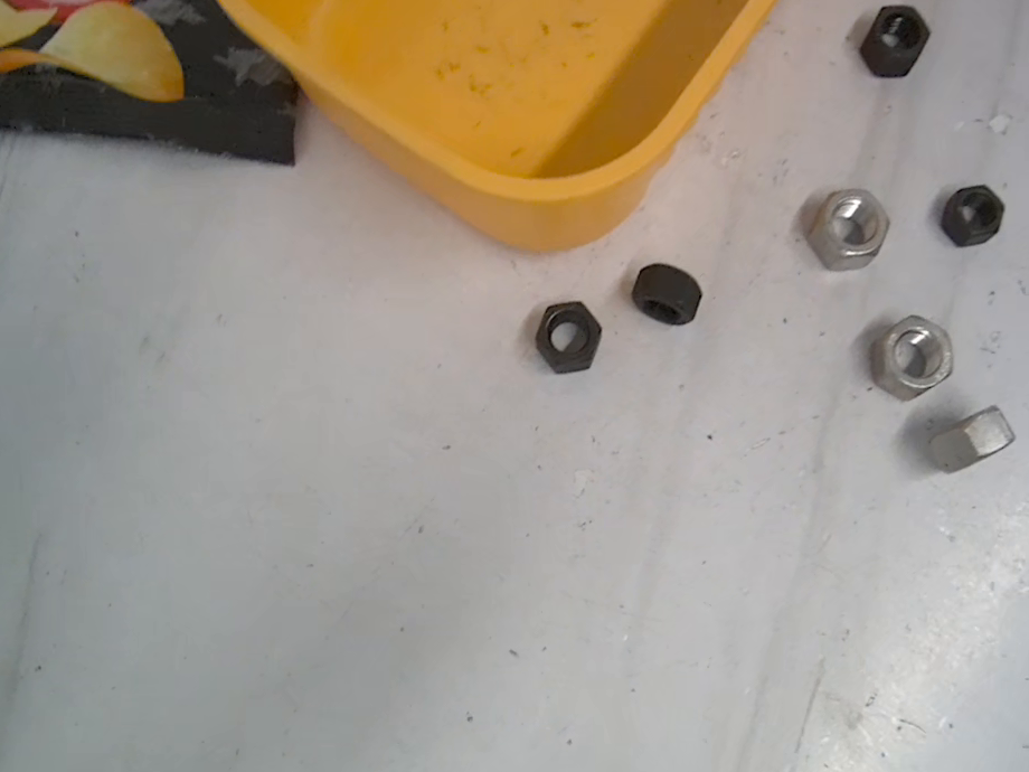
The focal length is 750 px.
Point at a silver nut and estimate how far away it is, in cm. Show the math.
Location: (908, 356)
Endpoints: (873, 375), (948, 338)
Span in pixels = √((948 - 873)² + (375 - 338)²) = 84 px
True span ≈ 2.9 cm
Depth = focal length · true span / span in pixels = 750 · 2.9 / 84 = 25.9 cm
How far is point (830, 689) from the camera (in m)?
0.252
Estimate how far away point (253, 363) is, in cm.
26.0
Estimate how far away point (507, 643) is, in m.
0.250
